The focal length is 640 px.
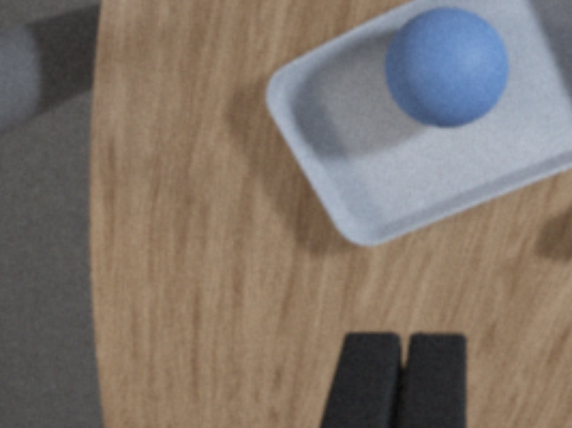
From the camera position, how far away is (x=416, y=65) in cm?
30.5

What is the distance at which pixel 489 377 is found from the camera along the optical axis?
0.443m

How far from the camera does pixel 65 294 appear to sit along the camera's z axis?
5.292 ft

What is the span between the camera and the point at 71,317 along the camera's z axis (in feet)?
5.387

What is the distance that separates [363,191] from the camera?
16.13 inches

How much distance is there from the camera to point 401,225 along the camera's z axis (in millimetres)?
396
